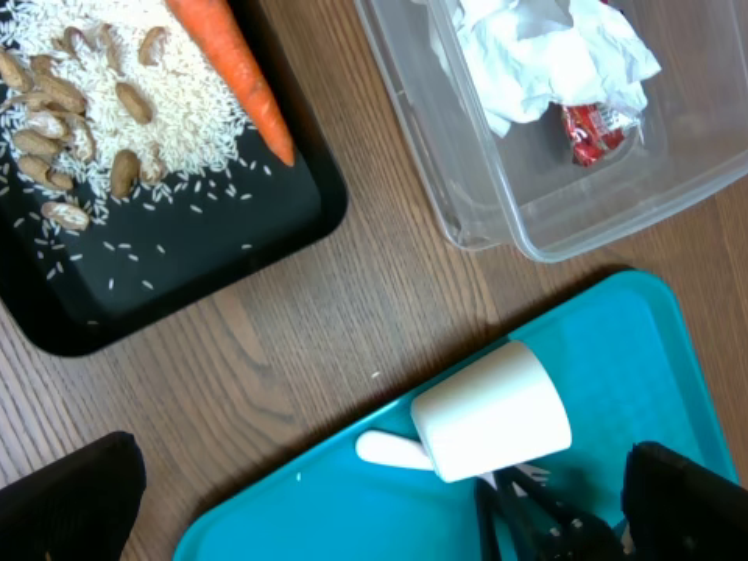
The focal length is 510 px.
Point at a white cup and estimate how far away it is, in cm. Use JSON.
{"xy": [493, 423], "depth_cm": 31.8}
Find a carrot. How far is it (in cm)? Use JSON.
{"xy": [218, 39], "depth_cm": 27.4}
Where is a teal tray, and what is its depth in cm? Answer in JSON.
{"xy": [340, 508], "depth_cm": 35.7}
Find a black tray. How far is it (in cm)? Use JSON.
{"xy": [225, 242], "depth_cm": 31.6}
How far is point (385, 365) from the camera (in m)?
0.356
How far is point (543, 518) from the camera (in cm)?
33.7
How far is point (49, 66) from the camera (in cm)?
27.6
